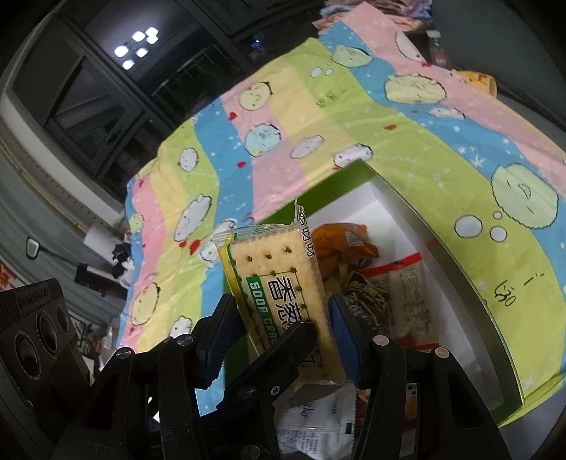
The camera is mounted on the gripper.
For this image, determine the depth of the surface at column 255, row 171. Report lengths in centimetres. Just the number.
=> 51.3
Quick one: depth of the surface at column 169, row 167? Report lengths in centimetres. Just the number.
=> 61.9
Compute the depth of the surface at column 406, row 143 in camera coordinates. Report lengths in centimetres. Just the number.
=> 28.5
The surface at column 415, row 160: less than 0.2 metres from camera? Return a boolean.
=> false
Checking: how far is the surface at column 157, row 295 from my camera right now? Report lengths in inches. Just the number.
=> 18.4
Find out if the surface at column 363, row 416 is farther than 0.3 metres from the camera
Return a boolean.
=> false
